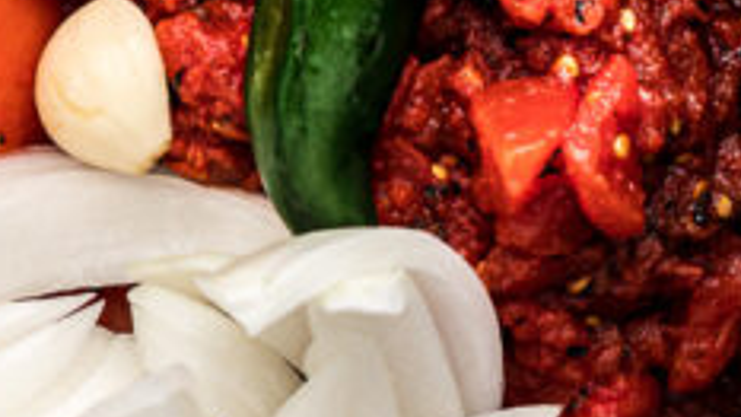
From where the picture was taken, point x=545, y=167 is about 37 cm away.
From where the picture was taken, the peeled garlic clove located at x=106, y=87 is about 39 cm away.
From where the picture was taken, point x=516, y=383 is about 39 cm away.
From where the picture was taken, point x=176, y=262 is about 40 cm away.
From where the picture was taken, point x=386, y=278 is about 37 cm away.
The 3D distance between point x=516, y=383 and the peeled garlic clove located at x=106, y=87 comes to 7 cm.
